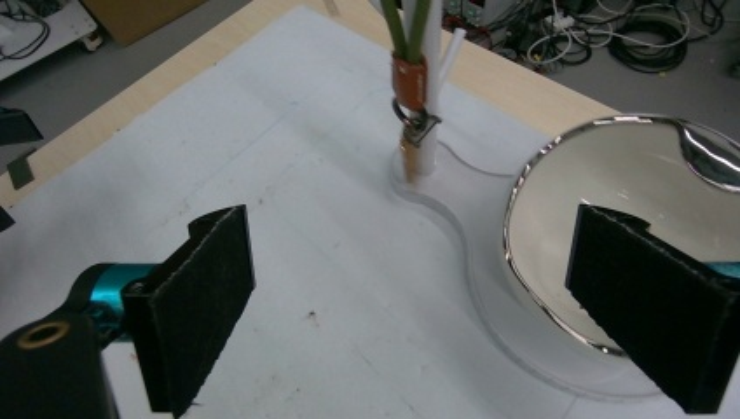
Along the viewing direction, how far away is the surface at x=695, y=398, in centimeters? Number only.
6.4
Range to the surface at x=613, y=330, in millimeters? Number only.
83
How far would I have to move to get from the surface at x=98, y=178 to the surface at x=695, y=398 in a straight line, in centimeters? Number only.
45.6
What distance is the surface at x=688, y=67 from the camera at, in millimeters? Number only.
1165
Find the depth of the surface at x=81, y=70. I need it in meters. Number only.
1.492
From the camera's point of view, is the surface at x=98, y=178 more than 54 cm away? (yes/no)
No
